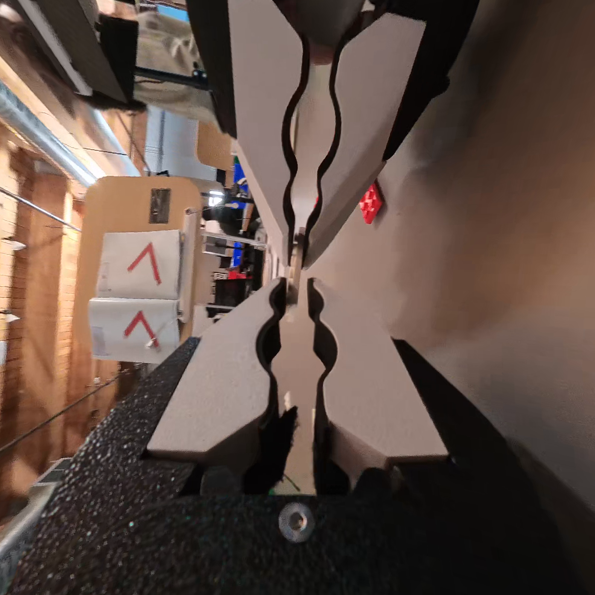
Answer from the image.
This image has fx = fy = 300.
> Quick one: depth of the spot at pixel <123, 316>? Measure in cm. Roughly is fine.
55 centimeters from the camera.
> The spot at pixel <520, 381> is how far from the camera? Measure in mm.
I'd estimate 91 millimeters.
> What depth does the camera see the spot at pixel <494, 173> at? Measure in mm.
109 millimeters.
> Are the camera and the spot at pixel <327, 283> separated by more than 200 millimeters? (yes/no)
yes
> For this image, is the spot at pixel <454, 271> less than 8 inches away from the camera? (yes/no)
yes
